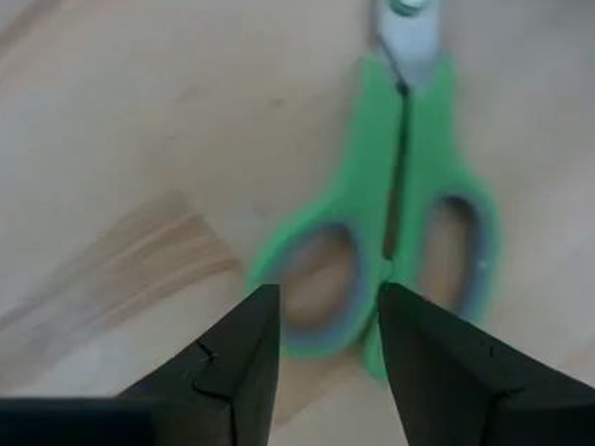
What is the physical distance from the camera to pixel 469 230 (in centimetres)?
14.1

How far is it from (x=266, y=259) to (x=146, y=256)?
3.6 cm

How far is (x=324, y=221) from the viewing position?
13.5 cm

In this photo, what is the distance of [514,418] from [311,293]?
0.299ft

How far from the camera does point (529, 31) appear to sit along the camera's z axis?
128mm

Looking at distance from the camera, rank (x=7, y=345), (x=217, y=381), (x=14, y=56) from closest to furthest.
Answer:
(x=217, y=381), (x=14, y=56), (x=7, y=345)

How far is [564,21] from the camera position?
128 millimetres

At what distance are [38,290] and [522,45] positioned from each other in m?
0.160

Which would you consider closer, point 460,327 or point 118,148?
point 460,327

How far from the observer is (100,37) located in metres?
0.120

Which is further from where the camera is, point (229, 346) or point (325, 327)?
point (325, 327)

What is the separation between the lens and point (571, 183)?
0.463 ft

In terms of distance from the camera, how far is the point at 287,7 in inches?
4.79

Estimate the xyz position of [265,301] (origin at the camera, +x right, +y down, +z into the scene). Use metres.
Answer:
(-0.007, 0.016, 0.093)

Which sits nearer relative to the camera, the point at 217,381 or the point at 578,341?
the point at 217,381

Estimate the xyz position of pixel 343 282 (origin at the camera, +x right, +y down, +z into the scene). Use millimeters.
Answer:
(14, 18, 143)

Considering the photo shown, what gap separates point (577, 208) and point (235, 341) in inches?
4.82

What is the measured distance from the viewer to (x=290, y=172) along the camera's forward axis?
13.3 cm

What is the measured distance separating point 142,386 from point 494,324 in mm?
126

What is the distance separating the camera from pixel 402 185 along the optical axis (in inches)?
5.16

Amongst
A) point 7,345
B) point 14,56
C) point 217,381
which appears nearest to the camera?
point 217,381

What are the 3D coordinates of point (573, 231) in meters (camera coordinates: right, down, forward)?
(0.088, 0.003, 0.145)
